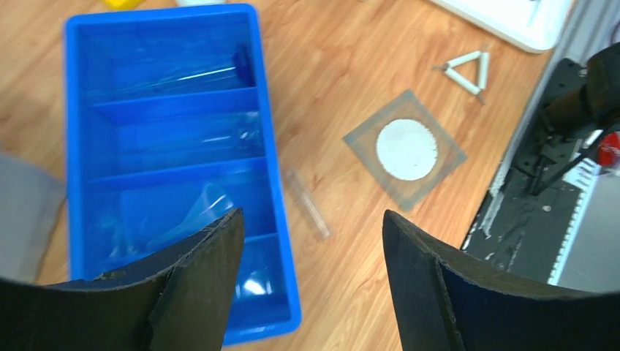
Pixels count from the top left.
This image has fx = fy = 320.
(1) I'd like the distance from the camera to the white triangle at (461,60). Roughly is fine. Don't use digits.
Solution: forty-five centimetres
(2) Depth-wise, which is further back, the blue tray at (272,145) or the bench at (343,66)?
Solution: the bench
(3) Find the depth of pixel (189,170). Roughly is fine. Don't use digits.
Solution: thirty-four centimetres
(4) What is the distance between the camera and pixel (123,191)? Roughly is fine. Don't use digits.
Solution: thirty-seven centimetres
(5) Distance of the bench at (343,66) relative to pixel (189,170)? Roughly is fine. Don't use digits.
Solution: twenty-five centimetres
